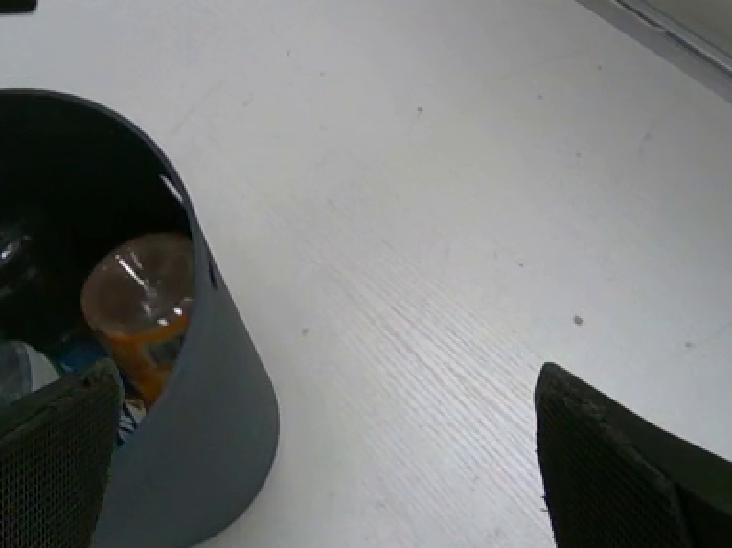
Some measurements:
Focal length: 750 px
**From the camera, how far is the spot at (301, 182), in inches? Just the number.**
22.7

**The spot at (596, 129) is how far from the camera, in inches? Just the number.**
22.7

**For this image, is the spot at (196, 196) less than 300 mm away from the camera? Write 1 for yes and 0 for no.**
0

